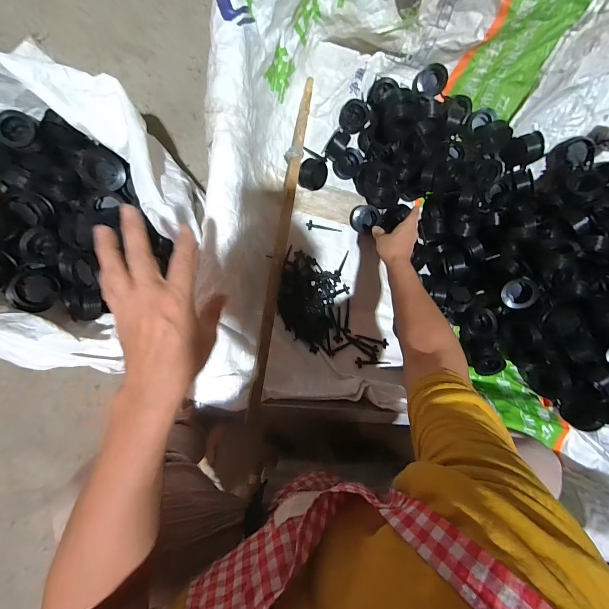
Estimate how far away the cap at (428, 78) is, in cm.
64.3
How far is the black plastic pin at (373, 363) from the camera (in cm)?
64.2
